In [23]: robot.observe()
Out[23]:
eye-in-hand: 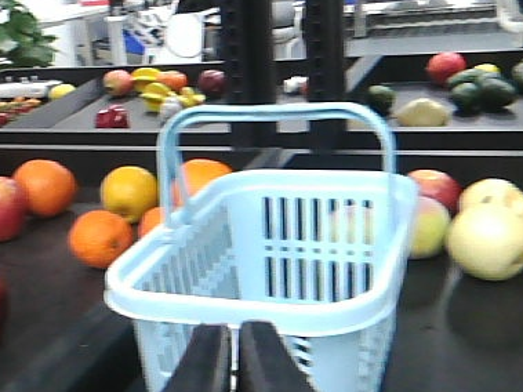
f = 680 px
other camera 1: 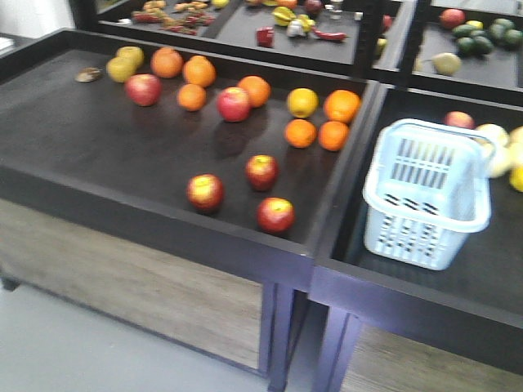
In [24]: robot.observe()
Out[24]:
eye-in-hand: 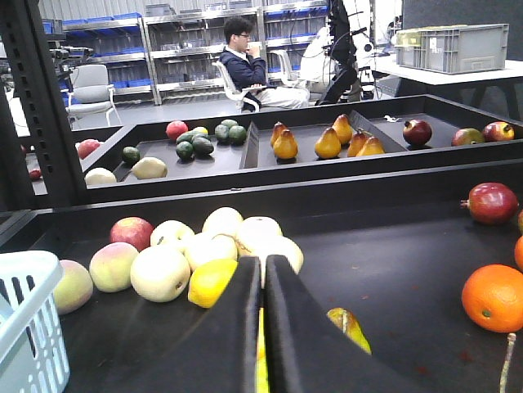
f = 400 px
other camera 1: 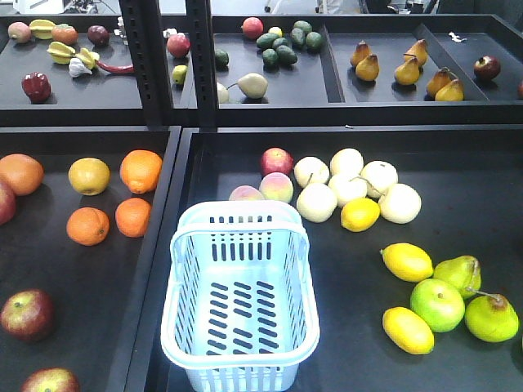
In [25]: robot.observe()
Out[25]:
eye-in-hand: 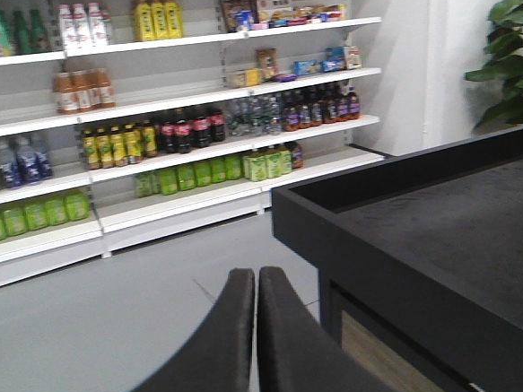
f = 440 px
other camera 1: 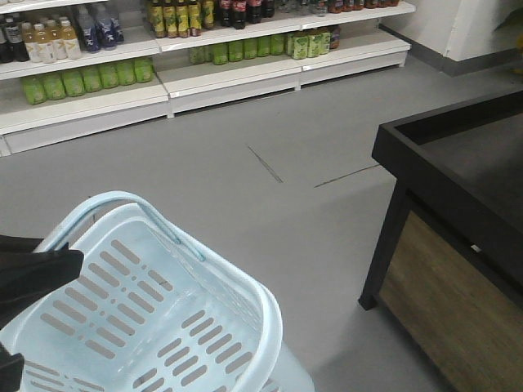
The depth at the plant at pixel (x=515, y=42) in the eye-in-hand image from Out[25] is 96.4 inches.
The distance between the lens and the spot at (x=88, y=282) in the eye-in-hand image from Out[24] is 24.2 inches.
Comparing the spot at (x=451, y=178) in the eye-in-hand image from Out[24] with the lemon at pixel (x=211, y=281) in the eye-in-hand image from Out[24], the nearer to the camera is the lemon at pixel (x=211, y=281) in the eye-in-hand image from Out[24].
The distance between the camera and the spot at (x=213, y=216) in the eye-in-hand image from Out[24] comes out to 28.2 inches.
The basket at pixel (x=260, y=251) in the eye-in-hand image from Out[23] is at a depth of 27.2 inches.
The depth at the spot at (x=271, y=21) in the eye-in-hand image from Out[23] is 42.5 inches.
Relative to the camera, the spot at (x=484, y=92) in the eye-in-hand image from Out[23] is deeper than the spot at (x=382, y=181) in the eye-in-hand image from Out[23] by 30.9 inches.
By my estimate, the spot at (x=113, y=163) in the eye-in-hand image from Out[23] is 45.4 inches from the camera.
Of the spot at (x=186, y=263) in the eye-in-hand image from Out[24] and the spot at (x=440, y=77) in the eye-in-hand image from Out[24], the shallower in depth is the spot at (x=186, y=263) in the eye-in-hand image from Out[24].
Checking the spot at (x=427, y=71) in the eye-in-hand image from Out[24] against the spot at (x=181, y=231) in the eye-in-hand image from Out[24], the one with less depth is the spot at (x=181, y=231) in the eye-in-hand image from Out[24].
